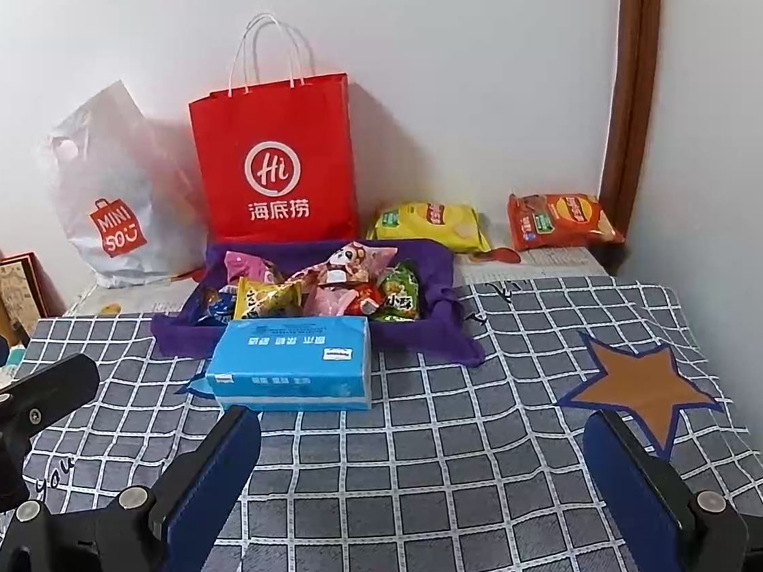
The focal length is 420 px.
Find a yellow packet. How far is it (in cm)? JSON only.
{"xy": [256, 300], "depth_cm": 44.9}
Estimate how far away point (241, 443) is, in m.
0.098
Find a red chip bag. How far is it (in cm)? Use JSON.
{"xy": [541, 220], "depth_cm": 68.0}
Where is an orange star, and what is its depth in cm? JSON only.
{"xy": [644, 386], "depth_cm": 40.4}
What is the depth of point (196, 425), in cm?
36.7
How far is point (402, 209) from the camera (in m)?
0.679
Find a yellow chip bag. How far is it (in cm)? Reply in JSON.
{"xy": [454, 226], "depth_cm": 66.2}
